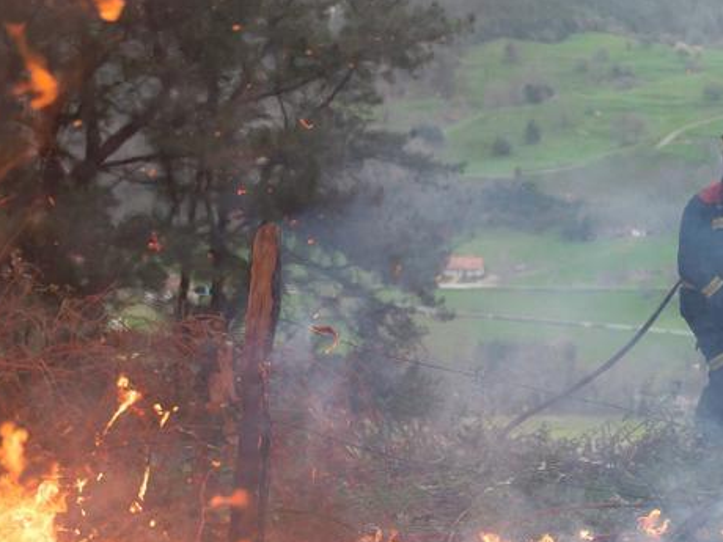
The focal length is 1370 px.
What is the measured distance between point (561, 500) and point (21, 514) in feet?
14.6

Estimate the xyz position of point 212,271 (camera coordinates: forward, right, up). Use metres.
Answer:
(12.47, -1.31, -0.01)

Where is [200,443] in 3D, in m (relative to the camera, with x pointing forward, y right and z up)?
(9.78, -1.13, -1.23)

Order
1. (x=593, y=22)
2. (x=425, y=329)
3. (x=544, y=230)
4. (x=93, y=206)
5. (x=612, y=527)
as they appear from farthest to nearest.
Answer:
(x=593, y=22), (x=544, y=230), (x=425, y=329), (x=93, y=206), (x=612, y=527)

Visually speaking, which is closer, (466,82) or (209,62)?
(209,62)

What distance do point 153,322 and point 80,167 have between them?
227cm

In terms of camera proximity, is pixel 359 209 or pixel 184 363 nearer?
pixel 184 363

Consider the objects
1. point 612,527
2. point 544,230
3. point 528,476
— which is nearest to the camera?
point 612,527

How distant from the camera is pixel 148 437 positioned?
30.4ft

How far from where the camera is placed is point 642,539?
8140mm

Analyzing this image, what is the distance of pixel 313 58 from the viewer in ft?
43.3

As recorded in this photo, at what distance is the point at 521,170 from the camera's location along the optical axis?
86.3 ft

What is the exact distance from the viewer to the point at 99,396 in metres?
9.30

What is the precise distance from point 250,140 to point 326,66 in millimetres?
1151

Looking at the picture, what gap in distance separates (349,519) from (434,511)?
0.60 meters

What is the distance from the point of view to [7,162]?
11526mm

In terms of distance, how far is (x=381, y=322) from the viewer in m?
13.8

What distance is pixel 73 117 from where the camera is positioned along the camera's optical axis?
12.3 m

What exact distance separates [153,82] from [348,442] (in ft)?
14.2

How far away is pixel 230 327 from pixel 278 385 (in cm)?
71

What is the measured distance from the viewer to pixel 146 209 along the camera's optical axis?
44.1 ft

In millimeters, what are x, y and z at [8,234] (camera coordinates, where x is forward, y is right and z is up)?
(11328, -2796, 273)

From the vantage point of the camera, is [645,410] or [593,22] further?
[593,22]
